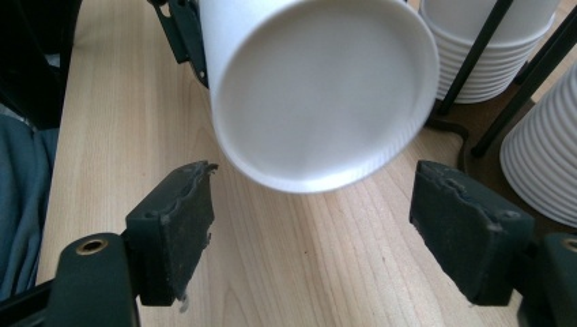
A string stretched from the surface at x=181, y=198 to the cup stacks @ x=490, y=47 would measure 7.4 in.
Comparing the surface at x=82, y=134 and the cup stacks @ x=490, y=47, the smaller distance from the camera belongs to the cup stacks @ x=490, y=47.
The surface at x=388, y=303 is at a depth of 6.5 in.
